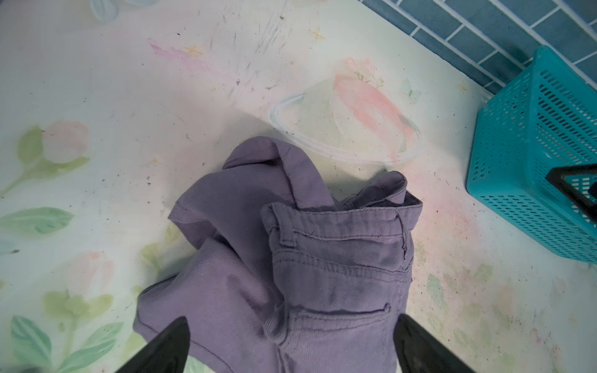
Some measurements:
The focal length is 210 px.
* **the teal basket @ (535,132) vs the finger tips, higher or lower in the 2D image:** Higher.
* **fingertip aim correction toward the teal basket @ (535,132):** Right 14 in; up 1 in.
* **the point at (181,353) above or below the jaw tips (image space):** Below.
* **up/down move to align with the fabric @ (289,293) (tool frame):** Down 1 in.
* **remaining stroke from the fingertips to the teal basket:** 10 in.
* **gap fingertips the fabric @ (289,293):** 2 in.
